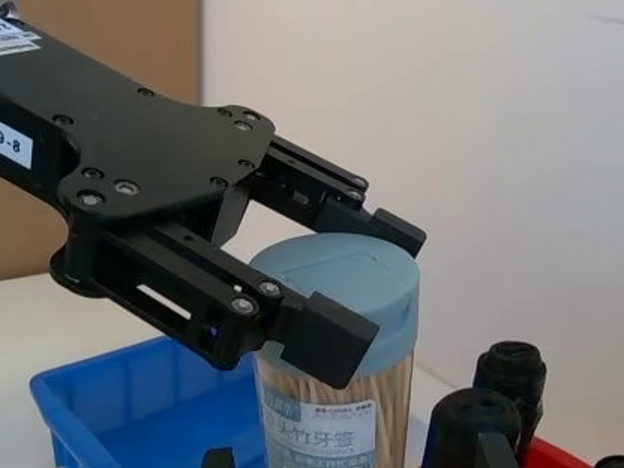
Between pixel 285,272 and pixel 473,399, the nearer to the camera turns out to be pixel 285,272.
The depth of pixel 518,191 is 50 centimeters.
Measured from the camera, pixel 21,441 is 47 centimeters away.
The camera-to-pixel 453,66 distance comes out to 53 centimeters.
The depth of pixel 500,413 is 27 centimeters.
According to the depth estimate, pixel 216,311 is 13 centimeters from the camera.
